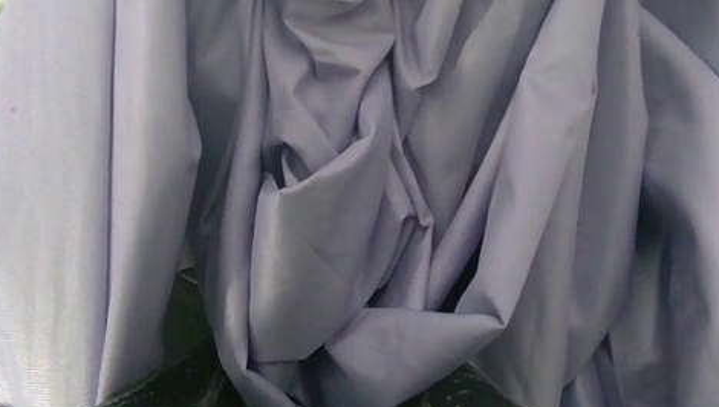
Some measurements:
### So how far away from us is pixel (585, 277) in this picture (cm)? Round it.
Measured from the camera, pixel (585, 277) is 11 cm away.

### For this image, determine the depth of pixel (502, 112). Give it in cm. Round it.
Pixel (502, 112) lies at roughly 10 cm from the camera.

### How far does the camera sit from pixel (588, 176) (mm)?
The depth of pixel (588, 176) is 105 mm.

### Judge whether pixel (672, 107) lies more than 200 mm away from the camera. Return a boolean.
false

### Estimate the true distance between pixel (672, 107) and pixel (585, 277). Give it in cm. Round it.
The straight-line distance between pixel (672, 107) and pixel (585, 277) is 3 cm.

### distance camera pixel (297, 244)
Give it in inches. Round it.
Pixel (297, 244) lies at roughly 3 in from the camera.

